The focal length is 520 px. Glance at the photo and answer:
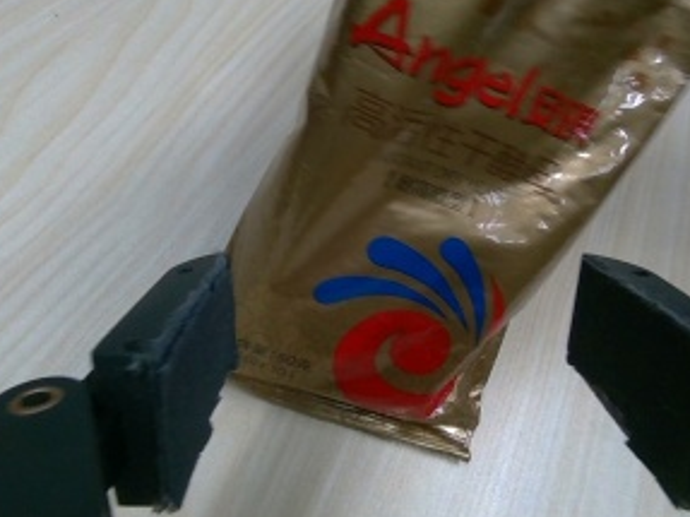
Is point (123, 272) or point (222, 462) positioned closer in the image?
point (222, 462)

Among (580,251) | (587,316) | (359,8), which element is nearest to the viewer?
(587,316)

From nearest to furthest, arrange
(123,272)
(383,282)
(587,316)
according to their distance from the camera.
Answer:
(587,316), (383,282), (123,272)

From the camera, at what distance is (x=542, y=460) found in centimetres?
17.0

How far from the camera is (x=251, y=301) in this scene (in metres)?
0.149

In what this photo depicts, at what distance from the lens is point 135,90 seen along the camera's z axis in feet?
0.696

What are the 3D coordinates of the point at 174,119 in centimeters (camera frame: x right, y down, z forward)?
(-6.8, -5.6, 20.9)

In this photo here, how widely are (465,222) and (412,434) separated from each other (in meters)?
0.074

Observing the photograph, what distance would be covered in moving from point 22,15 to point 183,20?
0.212 feet

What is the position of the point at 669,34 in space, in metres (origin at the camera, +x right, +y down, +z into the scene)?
(0.073, -0.050, 0.115)

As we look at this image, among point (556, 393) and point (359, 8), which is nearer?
point (359, 8)

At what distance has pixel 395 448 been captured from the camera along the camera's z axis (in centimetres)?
16.3

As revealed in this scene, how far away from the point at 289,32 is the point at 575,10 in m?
0.168

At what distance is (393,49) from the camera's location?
0.381ft

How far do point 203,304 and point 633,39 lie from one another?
10.9 cm

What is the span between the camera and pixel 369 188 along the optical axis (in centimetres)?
12.9

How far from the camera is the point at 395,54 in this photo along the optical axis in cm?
11.6

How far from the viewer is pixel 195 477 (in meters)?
0.148

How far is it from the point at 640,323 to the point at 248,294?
0.331 ft

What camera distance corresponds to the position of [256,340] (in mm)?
151

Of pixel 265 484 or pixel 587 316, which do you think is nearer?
pixel 587 316

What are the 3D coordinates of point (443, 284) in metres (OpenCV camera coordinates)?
(0.025, 0.007, 0.134)
